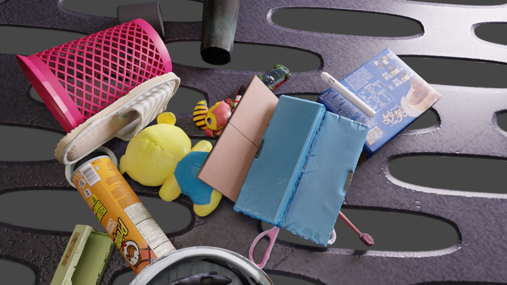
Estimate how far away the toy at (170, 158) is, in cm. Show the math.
Edge pixels: (129, 141), (220, 199)
Real size across the line of sight ~ 20.1 cm
Size in pixels = sqrt((220 - 129)**2 + (199 - 141)**2) = 108 px
Focal length ~ 360 px
Depth = focal length * real size / size in pixels = 360 * 20.1 / 108 = 67.0 cm
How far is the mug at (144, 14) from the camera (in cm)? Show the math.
Edge pixels: (118, 21), (163, 21)
Real size across the line of sight ~ 10.1 cm
Size in pixels = 163 - 118 = 45 px
Depth = focal length * real size / size in pixels = 360 * 10.1 / 45 = 80.8 cm
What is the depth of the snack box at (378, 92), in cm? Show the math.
Edge pixels: (359, 161), (441, 95)
Real size across the line of sight ~ 21.7 cm
Size in pixels = sqrt((441 - 359)**2 + (161 - 95)**2) = 105 px
Depth = focal length * real size / size in pixels = 360 * 21.7 / 105 = 74.4 cm
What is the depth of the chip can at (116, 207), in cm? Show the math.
Edge pixels: (85, 161), (154, 259)
Real size across the line of sight ~ 20.5 cm
Size in pixels = sqrt((154 - 85)**2 + (259 - 161)**2) = 120 px
Depth = focal length * real size / size in pixels = 360 * 20.5 / 120 = 61.5 cm
